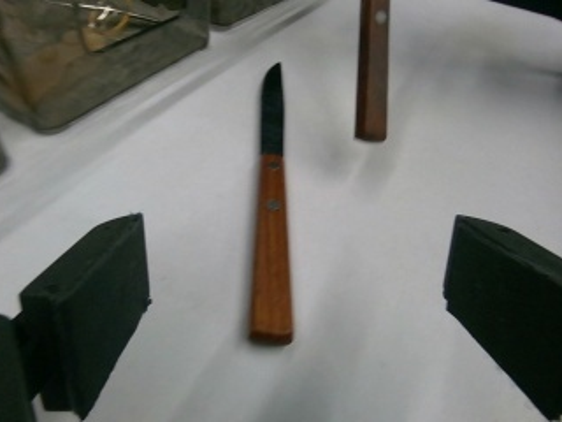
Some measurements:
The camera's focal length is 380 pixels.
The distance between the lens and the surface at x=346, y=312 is 15 cm.
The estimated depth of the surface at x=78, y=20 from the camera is 18 cm.
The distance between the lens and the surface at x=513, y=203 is 22 cm.
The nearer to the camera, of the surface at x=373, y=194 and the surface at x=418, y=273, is the surface at x=418, y=273.
